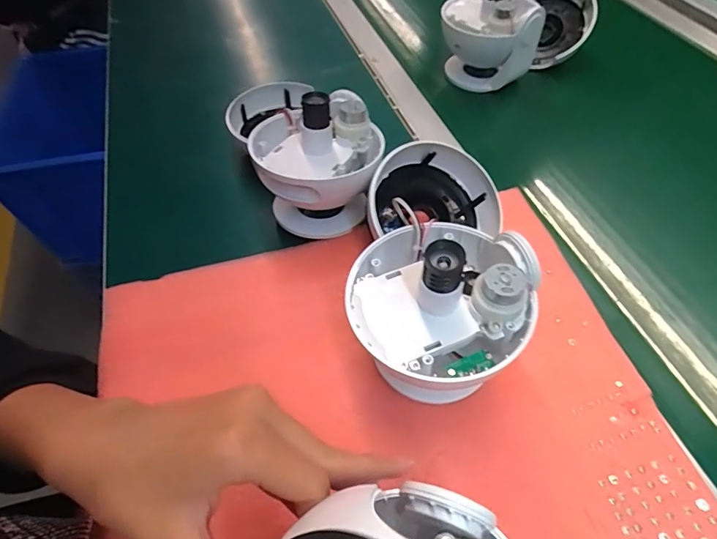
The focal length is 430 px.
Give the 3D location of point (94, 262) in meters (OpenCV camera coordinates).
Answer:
(-0.567, -0.015, 0.919)

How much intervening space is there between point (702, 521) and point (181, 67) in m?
0.775

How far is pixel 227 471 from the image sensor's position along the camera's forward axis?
16.0 cm

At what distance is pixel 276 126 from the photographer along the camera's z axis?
0.403 m

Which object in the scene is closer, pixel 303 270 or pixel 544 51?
pixel 303 270

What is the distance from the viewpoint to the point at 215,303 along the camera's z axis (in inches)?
14.71

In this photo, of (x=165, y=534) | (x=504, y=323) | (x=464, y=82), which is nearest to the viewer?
(x=165, y=534)

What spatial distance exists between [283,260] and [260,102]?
0.218 metres

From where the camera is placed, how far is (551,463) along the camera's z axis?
284 mm

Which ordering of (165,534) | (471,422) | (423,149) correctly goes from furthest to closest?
(423,149) → (471,422) → (165,534)

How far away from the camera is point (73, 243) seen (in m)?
0.869

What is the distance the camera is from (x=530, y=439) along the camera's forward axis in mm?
293

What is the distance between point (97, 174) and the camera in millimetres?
782

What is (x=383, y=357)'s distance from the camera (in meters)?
0.252

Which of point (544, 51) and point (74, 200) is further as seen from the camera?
point (74, 200)

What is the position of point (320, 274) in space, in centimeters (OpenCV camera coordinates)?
(-3.3, 0.4, 38.1)

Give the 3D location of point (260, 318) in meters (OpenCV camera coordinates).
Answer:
(-0.086, 0.043, 0.374)

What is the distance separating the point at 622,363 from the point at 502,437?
110 mm

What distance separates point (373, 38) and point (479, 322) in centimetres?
59.2

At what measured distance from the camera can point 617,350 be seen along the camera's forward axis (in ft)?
1.066

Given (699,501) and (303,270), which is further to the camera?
(303,270)

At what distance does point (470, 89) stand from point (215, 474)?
536mm

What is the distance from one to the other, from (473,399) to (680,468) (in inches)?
5.33
